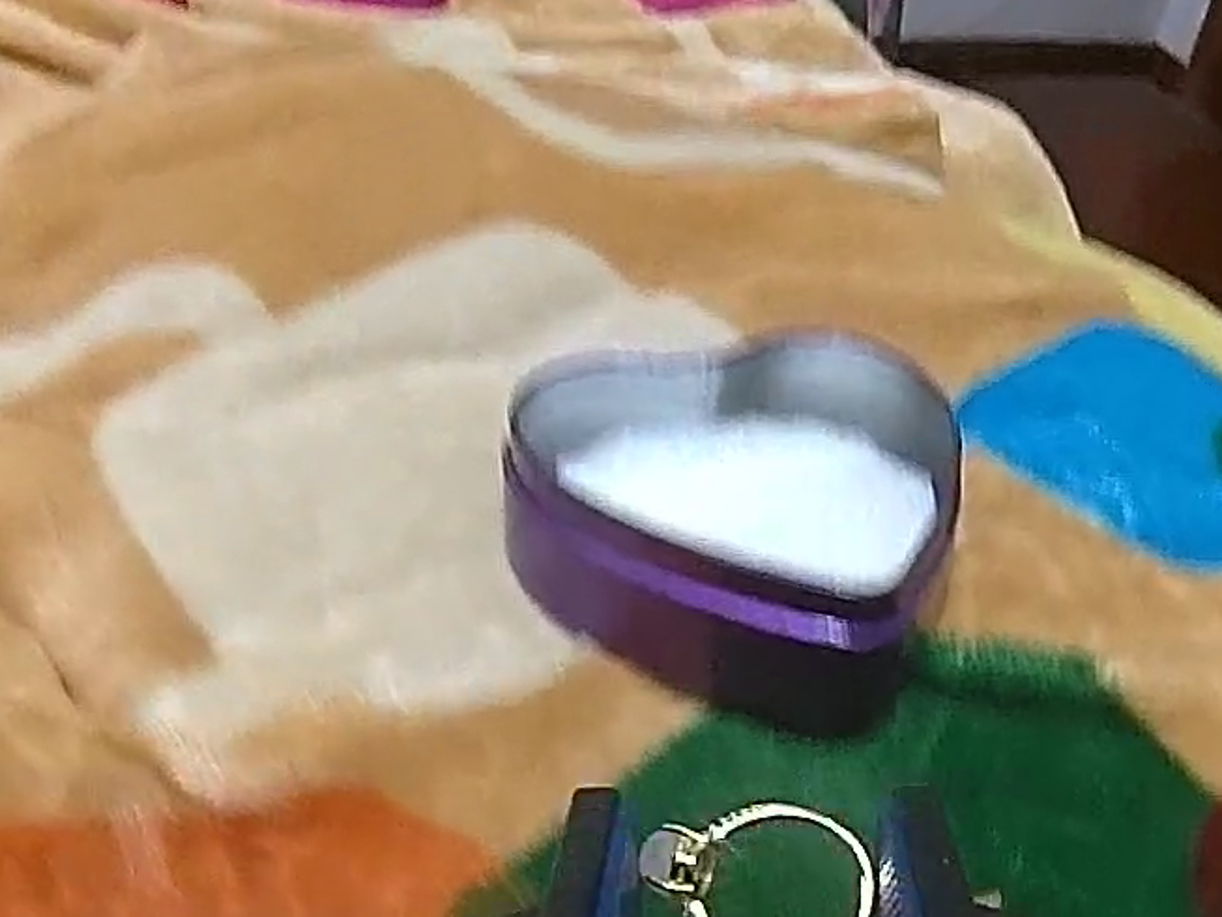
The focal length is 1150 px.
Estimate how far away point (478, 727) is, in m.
0.212
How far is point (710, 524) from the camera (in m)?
0.237
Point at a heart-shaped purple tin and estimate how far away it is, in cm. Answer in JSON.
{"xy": [785, 625], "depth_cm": 20.9}
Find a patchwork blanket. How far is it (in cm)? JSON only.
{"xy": [27, 669], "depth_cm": 19.5}
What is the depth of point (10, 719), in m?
0.166
